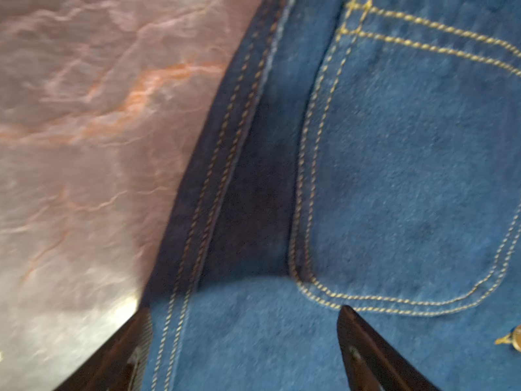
How far is the denim at (373, 168) from my fingertips? Answer in m. 0.086
